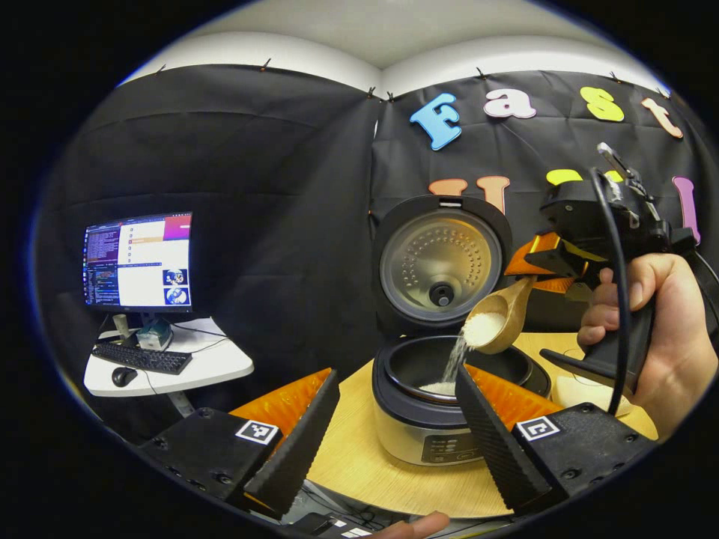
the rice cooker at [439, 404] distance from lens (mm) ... 186
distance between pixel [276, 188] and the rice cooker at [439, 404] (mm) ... 884
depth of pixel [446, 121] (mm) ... 767
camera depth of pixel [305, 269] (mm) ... 891
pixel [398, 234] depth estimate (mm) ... 311
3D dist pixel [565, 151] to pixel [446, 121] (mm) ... 510
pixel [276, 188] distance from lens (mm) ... 809
